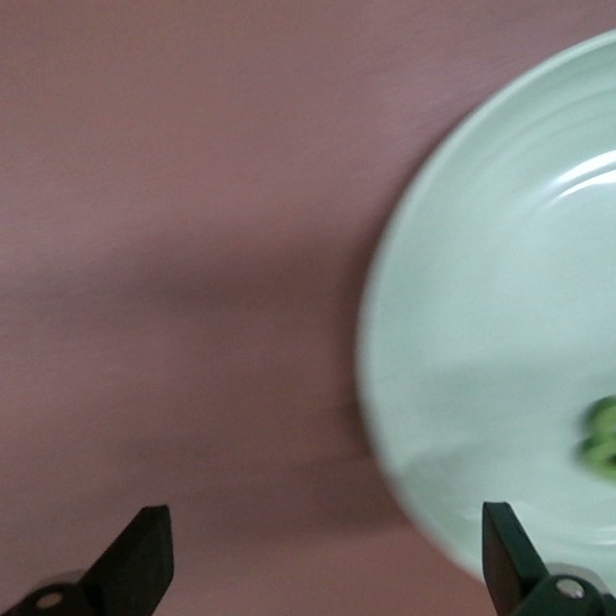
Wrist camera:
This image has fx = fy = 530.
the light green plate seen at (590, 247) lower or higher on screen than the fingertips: Higher.
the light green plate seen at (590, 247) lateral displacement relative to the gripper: Right by 0.09 metres.
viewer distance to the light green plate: 0.18 metres.
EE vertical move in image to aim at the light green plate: Up.
